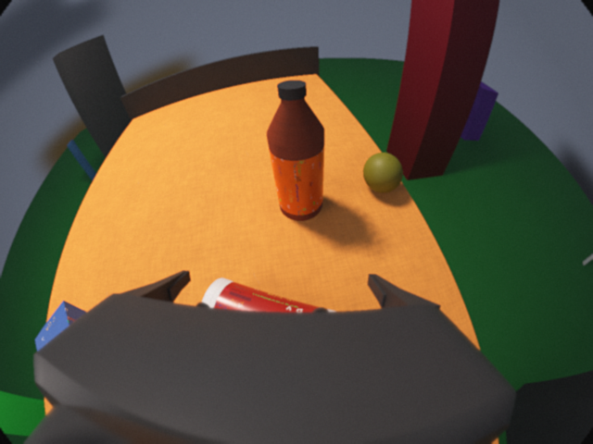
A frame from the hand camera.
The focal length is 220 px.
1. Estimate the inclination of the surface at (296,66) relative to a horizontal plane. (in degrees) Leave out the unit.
90
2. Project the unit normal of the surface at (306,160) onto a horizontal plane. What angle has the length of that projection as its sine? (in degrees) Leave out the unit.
90
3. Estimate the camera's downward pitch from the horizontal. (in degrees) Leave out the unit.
54
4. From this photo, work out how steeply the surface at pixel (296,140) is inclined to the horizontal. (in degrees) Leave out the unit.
61
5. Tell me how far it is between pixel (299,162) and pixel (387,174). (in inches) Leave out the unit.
5.8
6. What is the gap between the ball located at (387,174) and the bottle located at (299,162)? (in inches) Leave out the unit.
2.8
